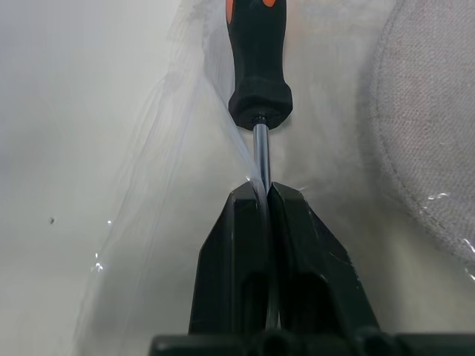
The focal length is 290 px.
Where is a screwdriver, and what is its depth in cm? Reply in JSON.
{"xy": [261, 99], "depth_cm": 10.2}
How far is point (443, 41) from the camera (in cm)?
10.4
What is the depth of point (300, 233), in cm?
6.8
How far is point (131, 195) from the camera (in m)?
0.105
